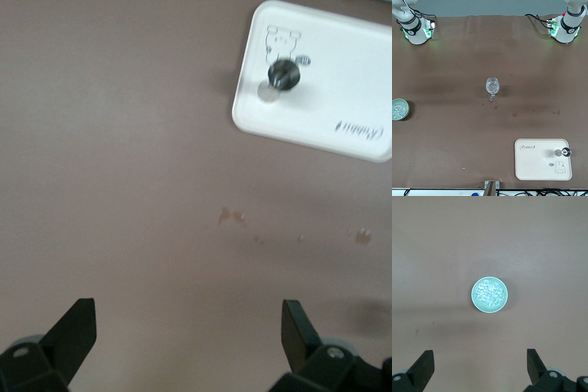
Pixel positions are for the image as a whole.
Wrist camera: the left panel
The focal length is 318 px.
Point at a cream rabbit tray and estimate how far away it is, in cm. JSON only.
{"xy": [353, 73], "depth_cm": 55.4}
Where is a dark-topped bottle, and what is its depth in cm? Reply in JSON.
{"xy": [282, 74], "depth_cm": 52.9}
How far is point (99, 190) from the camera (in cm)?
58.8
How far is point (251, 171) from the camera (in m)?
0.583
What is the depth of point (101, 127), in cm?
57.1
